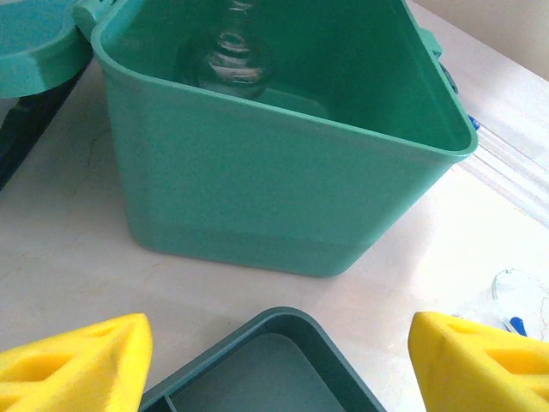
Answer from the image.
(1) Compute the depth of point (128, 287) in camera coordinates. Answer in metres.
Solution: Somewhere near 0.186 m.
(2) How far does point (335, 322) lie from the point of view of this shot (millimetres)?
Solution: 208 mm or so.
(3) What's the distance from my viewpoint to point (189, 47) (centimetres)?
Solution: Estimated at 25.3 cm.
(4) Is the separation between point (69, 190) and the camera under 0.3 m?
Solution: yes
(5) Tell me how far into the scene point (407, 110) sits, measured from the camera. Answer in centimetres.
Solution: Roughly 19.4 cm from the viewpoint.
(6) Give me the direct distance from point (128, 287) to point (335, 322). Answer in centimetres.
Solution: It's about 12.4 cm.
